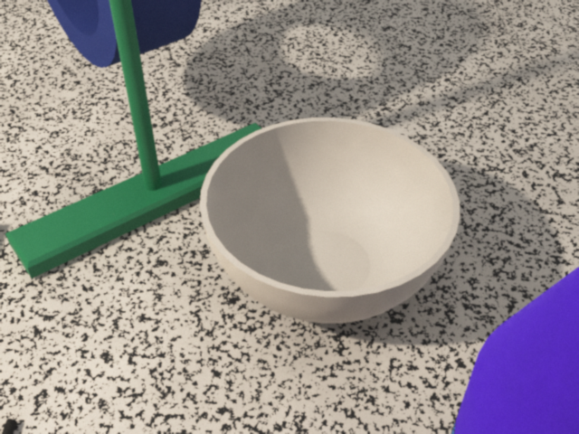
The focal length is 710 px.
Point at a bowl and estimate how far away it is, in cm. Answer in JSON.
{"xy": [328, 217], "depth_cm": 38.6}
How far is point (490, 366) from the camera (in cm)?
15.5
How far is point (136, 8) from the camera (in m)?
0.336
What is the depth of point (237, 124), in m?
0.453
